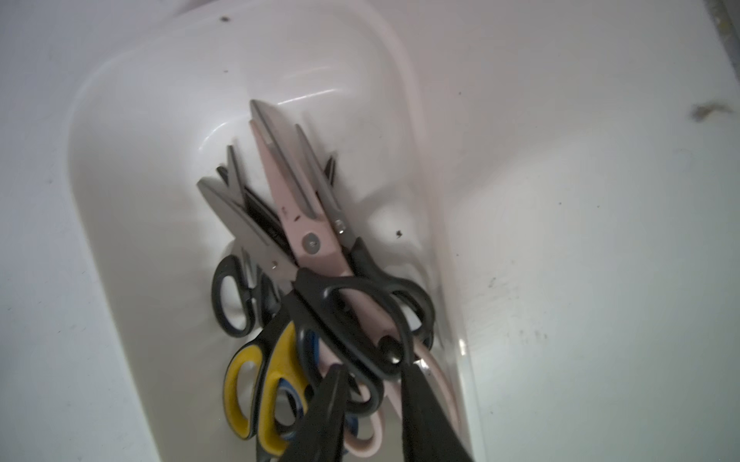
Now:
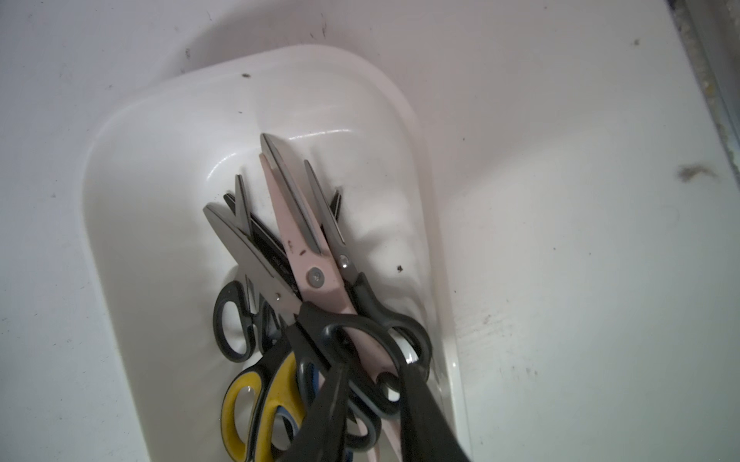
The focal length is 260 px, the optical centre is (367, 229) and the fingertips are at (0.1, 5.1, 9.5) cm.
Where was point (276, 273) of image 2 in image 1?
[272, 242]
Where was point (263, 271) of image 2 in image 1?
[258, 240]
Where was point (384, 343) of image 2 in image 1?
[384, 303]
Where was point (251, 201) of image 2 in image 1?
[244, 172]
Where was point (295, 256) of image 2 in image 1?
[289, 222]
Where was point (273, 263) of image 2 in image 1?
[269, 233]
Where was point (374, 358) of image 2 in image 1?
[375, 322]
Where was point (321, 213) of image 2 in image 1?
[315, 177]
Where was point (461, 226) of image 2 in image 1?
[461, 187]
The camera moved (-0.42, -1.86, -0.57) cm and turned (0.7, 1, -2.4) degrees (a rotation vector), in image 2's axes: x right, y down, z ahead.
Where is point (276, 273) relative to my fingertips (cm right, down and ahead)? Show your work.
In image 1: (272, 242)
Lens distortion: small
With the camera's turn undone = (272, 242) rotated by (-0.7, -1, 2.4) degrees = (266, 241)
Shift in y = 241 - 273 = -32 px
Pixels from centre = 241 - 229 = 12 px
Depth = (focal length · move down - pixels from centre · move ahead) / shift = (260 · (-1.86) - 12 · (-0.57)) / (-32) = (-483.6 - (-6.84)) / (-32) = -476.76 / (-32) = 14.9 cm
Right of the camera ≈ -5.2 cm
Down from the camera ≈ 2.3 cm
Offset = (right, down, depth) - fingertips = (-5.2, 2.3, 14.9) - (0.1, 5.1, 9.5) = (-5.3, -2.8, 5.4) cm
Between the fingers? no
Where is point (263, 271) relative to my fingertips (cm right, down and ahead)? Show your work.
In image 1: (258, 240)
Lens distortion: small
With the camera's turn undone = (258, 240) rotated by (-0.7, -1, 2.4) degrees = (252, 239)
Shift in y = 239 - 271 = -32 px
Pixels from centre = 239 - 229 = 10 px
Depth = (focal length · move down - pixels from centre · move ahead) / shift = (260 · (-1.86) - 10 · (-0.57)) / (-32) = (-483.6 - (-5.7)) / (-32) = -477.9 / (-32) = 14.9 cm
Right of the camera ≈ -6.0 cm
Down from the camera ≈ 2.2 cm
Offset = (right, down, depth) - fingertips = (-6.0, 2.2, 14.9) - (0.1, 5.1, 9.5) = (-6.1, -2.9, 5.4) cm
Between the fingers? no
